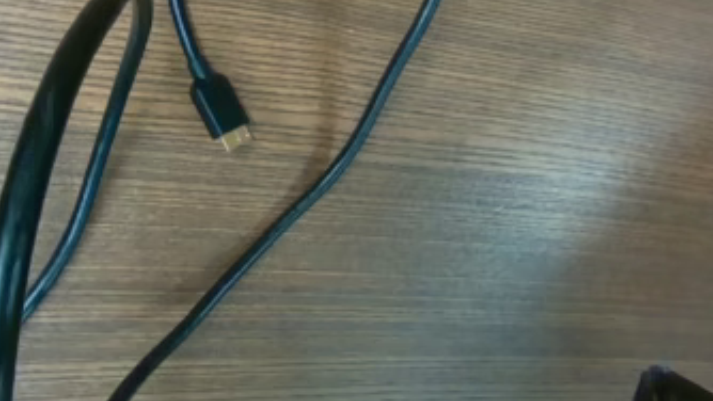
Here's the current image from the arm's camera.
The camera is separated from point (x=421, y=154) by 28.6 centimetres.
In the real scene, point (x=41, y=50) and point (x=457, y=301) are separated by 19.1 centimetres, point to point.
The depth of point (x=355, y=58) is 27.1 centimetres.
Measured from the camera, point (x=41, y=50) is 22.8 centimetres away.
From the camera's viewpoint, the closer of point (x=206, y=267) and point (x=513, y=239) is point (x=206, y=267).
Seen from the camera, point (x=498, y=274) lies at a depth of 30.6 centimetres.
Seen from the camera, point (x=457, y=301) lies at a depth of 30.0 centimetres.
